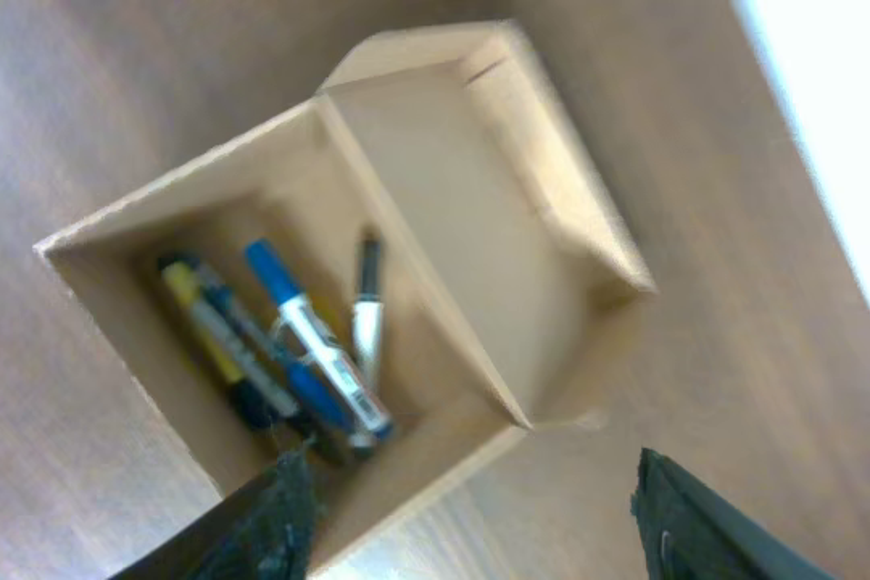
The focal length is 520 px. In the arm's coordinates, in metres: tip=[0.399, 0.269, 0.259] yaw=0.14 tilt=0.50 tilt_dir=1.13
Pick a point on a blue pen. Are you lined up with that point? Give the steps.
Blue pen: at (310, 387)
Where the gripper would land: (368, 335)
Gap right in the picture ~ -0.037 m
Gap up in the picture ~ -0.030 m
Picture right, in the arm's axes = (cos(yaw), sin(yaw)) = (cos(0.14), sin(0.14)) = (0.990, 0.140)
Picture up, in the arm's axes = (-sin(yaw), cos(yaw)) = (-0.140, 0.990)
Move = gap right * picture right + gap up * picture up = -0.037 * (0.990, 0.140) + (-0.030) * (-0.140, 0.990) = (-0.032, -0.035) m
New position = tip + move = (0.399, 0.269) + (-0.032, -0.035) = (0.367, 0.234) m
Length of the move = sqrt((-0.032)**2 + (-0.035)**2) = 0.047 m
Lined up (within 0.02 m)? 0.047 >= 0.02, so no
